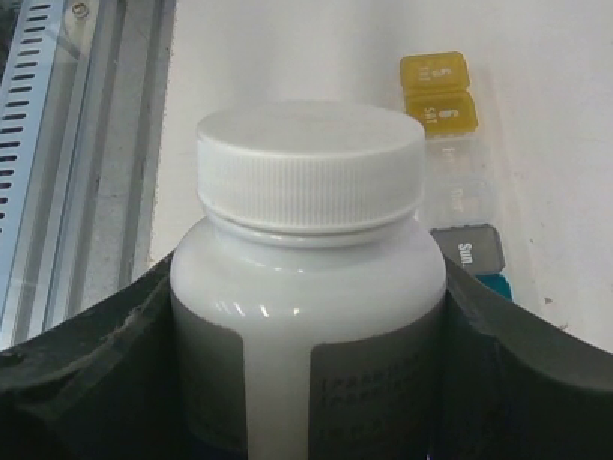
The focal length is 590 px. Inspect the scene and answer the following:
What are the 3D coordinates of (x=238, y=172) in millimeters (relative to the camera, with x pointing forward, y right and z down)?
(91, -11, -9)

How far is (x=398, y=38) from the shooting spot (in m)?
0.397

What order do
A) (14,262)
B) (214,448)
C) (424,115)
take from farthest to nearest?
(14,262), (424,115), (214,448)

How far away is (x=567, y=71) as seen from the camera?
0.374 m

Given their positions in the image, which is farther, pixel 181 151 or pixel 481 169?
pixel 181 151

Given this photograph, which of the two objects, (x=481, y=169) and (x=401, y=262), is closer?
(x=401, y=262)

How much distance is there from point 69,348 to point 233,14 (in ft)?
1.235

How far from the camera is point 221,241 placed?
102 mm

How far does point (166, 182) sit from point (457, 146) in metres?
0.188

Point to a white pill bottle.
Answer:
[310, 317]

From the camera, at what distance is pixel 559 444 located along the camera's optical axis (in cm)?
6.4

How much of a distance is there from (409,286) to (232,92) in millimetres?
322

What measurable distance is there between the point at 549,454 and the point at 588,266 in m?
0.294

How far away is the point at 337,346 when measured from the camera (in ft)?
0.310

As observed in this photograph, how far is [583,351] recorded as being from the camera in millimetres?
81

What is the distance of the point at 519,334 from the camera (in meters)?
0.087

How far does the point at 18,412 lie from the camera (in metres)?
0.060

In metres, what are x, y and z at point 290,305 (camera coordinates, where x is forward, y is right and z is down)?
(0.094, -0.002, 0.012)
